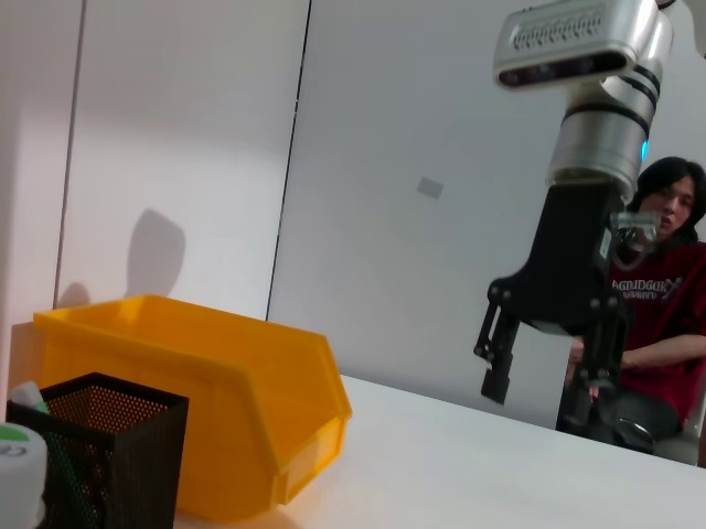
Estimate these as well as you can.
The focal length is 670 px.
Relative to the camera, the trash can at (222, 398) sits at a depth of 46.4 cm.
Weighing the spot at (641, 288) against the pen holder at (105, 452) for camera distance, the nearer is the pen holder at (105, 452).
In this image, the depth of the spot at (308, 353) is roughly 58.4 cm.
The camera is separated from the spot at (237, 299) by 84.3 cm.
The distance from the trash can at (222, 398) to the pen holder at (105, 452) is 11.9 cm.
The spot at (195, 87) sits 66.7 cm from the camera.
